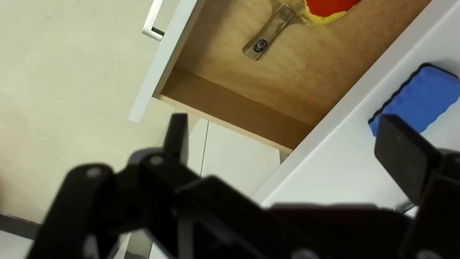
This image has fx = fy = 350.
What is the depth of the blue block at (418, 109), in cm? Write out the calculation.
Actual size: about 5.8 cm
Opposite edges: (398, 88), (431, 123)
Size in the image = sqrt((431 - 398)^2 + (123 - 88)^2) = 48 px
Distance from the camera = focal length * actual size / size in the image = 350 * 5.8 / 48 = 42.3 cm
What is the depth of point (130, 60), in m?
1.315
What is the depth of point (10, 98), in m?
1.451
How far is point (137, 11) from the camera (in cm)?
119.4
